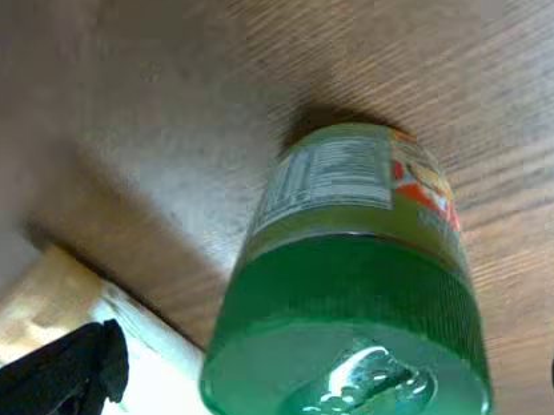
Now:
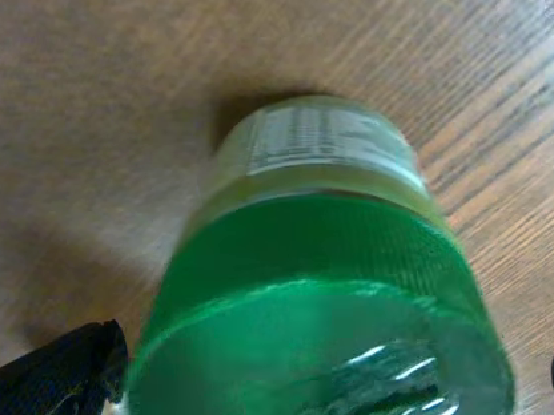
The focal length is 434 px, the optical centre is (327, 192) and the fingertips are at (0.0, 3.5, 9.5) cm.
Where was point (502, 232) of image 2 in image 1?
[510, 254]
